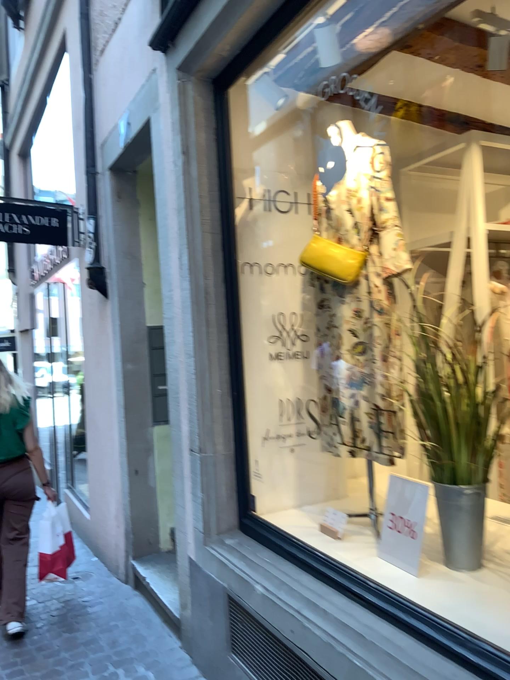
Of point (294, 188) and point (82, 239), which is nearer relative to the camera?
point (294, 188)

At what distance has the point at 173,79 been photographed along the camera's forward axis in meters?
2.59

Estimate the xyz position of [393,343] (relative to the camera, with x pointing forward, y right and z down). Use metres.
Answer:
(2.22, 0.54, 0.02)

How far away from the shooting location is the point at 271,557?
216 centimetres

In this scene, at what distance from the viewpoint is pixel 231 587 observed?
2238mm

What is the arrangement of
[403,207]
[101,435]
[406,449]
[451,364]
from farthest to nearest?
[101,435] → [403,207] → [406,449] → [451,364]

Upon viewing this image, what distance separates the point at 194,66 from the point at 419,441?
180cm

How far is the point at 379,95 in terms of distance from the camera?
10.3ft

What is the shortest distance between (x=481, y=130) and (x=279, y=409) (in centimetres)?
216

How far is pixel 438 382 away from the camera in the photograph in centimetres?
199

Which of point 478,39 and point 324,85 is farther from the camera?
point 478,39

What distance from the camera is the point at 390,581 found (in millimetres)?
1819

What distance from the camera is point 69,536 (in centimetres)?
362

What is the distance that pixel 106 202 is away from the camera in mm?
3725

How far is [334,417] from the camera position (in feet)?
8.09

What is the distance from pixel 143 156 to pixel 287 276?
1383 millimetres

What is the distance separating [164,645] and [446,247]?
109 inches

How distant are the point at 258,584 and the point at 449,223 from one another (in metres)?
2.52

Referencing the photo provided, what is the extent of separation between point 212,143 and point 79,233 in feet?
7.78

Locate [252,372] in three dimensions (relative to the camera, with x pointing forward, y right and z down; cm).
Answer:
(265, -2, 16)

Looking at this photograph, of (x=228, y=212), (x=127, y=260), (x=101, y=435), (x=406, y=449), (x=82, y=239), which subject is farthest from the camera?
(x=82, y=239)

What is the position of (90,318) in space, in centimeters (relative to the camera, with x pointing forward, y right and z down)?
(434, -127, -15)
